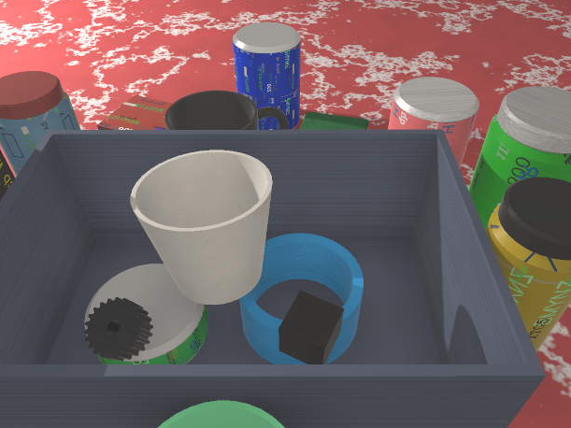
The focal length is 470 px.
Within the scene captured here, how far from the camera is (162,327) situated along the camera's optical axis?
32.9cm

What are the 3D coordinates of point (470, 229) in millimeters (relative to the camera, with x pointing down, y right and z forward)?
(9, 113, 287)

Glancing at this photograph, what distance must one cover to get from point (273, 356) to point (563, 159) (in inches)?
9.33

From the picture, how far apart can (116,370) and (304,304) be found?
4.57 inches

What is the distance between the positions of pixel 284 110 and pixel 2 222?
12.82 inches

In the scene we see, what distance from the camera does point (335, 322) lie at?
281 millimetres

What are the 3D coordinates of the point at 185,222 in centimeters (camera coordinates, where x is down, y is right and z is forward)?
(0.6, -7.3, 34.7)

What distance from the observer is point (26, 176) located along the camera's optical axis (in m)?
0.323

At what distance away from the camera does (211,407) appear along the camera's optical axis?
225 millimetres

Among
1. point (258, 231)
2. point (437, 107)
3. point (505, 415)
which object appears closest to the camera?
point (505, 415)

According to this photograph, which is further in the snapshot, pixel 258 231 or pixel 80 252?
pixel 80 252

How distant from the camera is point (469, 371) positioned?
21.4cm

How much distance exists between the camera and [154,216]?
318 mm

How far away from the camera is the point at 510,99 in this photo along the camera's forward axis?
330 mm

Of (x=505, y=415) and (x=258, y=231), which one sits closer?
(x=505, y=415)

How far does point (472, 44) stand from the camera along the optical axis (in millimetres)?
747

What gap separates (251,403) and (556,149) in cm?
24.5

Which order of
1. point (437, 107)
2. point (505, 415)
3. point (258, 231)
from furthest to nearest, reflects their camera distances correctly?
point (437, 107) → point (258, 231) → point (505, 415)

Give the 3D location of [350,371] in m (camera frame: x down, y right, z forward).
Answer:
(0.072, 0.030, 0.215)

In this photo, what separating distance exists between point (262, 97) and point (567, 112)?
30.6 cm

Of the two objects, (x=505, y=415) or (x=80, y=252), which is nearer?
(x=505, y=415)

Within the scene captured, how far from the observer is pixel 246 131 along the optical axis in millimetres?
358
